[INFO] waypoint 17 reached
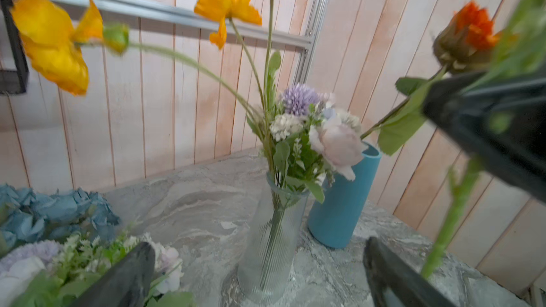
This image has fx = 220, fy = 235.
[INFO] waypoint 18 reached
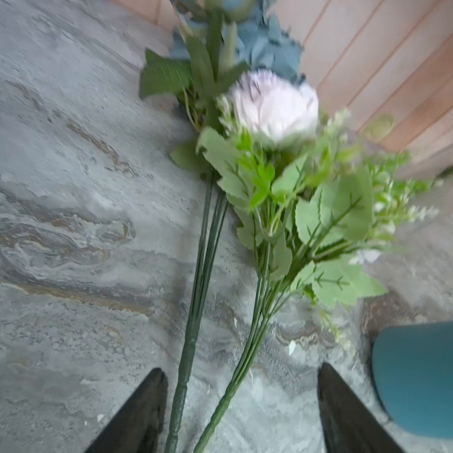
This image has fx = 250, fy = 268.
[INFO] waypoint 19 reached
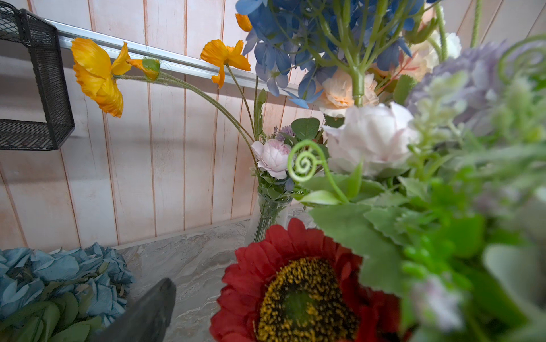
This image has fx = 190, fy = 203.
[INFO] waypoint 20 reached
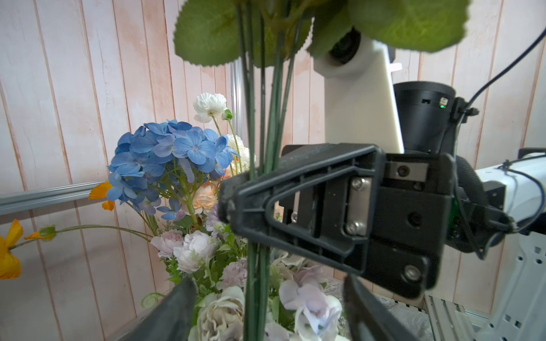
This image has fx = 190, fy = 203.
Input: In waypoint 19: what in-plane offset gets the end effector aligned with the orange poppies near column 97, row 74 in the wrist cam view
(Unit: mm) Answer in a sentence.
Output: The offset is 157 millimetres to the left and 87 millimetres up.
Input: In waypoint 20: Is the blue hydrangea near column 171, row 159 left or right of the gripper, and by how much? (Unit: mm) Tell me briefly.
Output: Should be 107 millimetres to the left.
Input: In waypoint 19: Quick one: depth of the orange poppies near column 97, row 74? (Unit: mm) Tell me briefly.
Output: 180 millimetres or so.
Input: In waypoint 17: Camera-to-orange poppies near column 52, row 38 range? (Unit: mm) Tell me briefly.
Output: Close to 159 millimetres.
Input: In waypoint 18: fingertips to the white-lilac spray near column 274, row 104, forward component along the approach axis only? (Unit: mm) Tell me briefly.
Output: That'd be 98 millimetres.
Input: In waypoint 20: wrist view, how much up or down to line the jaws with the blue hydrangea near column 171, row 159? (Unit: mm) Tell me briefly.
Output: Looks like 5 millimetres up.
